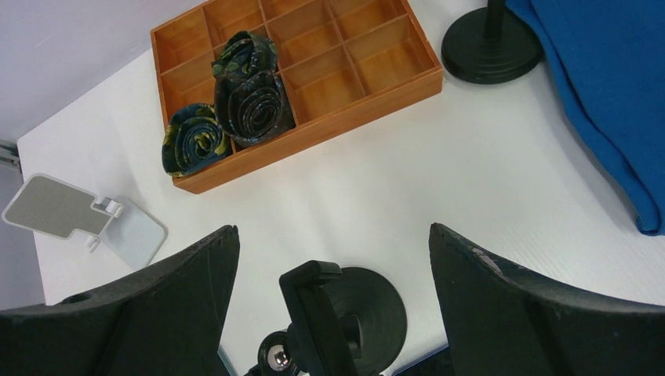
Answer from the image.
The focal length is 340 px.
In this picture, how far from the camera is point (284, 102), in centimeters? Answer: approx. 38.2 cm
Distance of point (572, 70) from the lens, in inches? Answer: approx. 13.9 in
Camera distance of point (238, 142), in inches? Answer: approx. 15.5 in
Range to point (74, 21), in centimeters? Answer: approx. 48.5 cm
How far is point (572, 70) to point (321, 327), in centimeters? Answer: approx. 36.8 cm
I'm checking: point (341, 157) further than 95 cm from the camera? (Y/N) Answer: N
